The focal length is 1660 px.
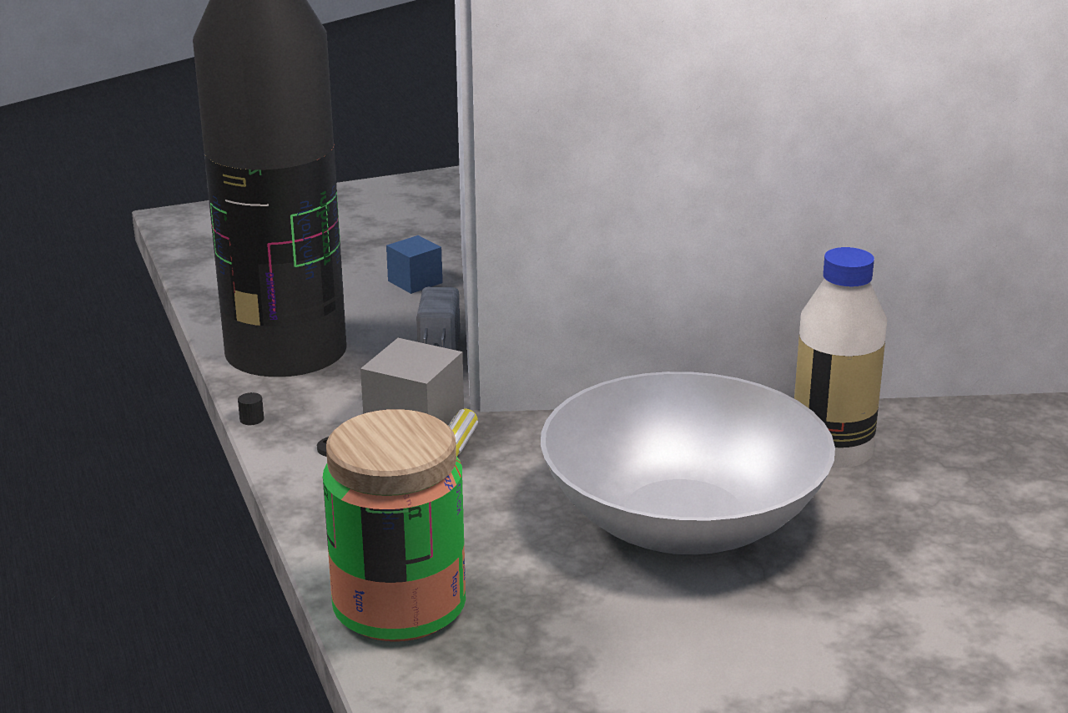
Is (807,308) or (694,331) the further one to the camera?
(694,331)

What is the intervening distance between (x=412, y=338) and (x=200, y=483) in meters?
1.099

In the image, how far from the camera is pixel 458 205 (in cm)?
144.7

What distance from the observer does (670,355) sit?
111.0 cm

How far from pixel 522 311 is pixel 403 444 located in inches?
9.43

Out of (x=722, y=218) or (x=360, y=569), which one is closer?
(x=360, y=569)

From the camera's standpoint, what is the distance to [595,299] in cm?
108.8

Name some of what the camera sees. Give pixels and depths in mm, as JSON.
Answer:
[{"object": "cap", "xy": [250, 408], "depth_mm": 1101}, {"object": "jar", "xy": [395, 524], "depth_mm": 856}]

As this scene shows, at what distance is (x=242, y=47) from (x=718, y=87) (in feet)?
0.998

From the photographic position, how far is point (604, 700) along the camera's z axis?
85.3 centimetres

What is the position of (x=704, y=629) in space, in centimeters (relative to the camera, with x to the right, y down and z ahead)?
(9.3, 14.9, 90.5)

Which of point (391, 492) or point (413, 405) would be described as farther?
point (413, 405)

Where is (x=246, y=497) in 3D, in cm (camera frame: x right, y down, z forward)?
(-18.4, 9.0, 106.5)

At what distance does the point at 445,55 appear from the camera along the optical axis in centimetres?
395.1

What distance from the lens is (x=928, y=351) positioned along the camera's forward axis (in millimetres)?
1121

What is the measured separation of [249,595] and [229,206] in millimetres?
989

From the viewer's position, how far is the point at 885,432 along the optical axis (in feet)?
3.592

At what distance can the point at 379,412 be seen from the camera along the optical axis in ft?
2.952
